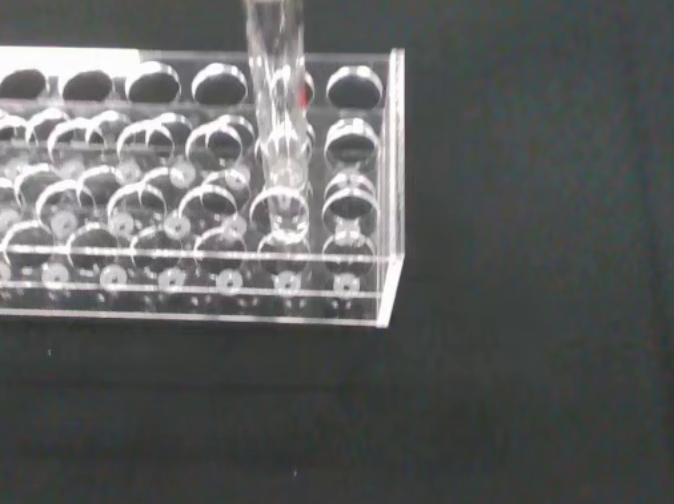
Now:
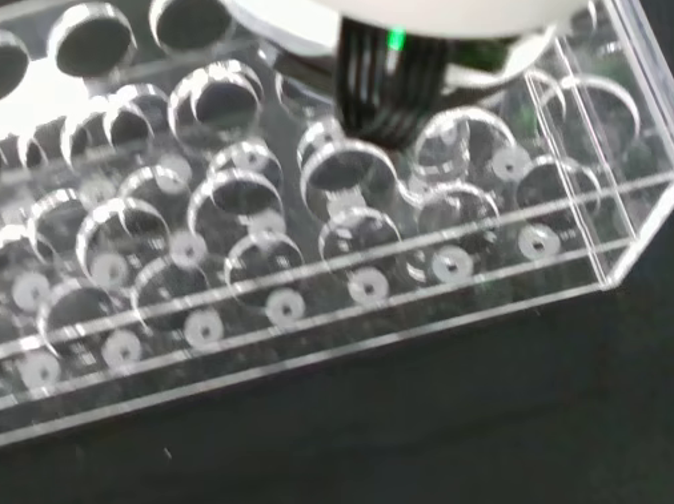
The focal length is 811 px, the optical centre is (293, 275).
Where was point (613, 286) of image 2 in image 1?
[383, 326]
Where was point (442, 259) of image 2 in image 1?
[283, 277]
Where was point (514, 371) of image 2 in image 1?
[304, 361]
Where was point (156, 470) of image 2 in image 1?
[53, 358]
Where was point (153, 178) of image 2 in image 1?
[111, 167]
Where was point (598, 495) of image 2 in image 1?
[326, 452]
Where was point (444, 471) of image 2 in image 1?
[236, 410]
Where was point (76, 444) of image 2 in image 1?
[6, 327]
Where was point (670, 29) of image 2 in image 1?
[486, 171]
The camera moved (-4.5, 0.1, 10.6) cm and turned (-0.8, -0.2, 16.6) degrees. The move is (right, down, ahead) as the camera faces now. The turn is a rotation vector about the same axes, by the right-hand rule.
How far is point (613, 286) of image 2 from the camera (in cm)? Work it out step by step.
Same point in image 1: (383, 326)
Lens distortion: small
Corrected for the turn = (383, 326) rotated by (0.8, 0.2, -16.6) degrees = (395, 287)
Disparity in x = 395 - 613 = -218 px
Pixels from centre = 395 - 293 = 102 px
Depth = (focal length * move right - pixels from centre * move ahead) / disparity = (811 * (-4.5) - 102 * 10.6) / (-218) = (-3649.5 - 1081.2) / (-218) = -4730.7 / (-218) = 21.7 cm
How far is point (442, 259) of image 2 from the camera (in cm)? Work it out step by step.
Same point in image 1: (283, 277)
Lens distortion: small
Corrected for the turn = (283, 277) rotated by (0.8, 0.2, -16.6) degrees = (285, 268)
Disparity in x = 285 - 442 = -157 px
Pixels from centre = 285 - 293 = -8 px
Depth = (focal length * move right - pixels from centre * move ahead) / disparity = (811 * (-4.5) - (-8) * 10.6) / (-157) = (-3649.5 - (-84.8)) / (-157) = -3564.7 / (-157) = 22.7 cm
